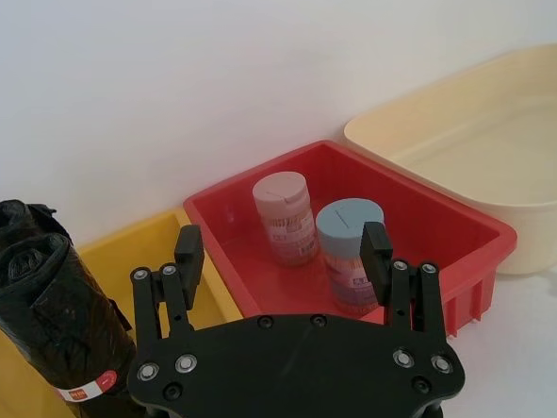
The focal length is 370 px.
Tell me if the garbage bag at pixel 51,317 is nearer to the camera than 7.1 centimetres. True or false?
False
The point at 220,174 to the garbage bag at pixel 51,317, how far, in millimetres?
256
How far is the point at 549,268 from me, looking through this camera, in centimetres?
30.2
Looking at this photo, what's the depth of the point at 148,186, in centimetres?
36.9
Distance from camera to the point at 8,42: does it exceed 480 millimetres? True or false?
False
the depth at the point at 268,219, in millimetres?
347
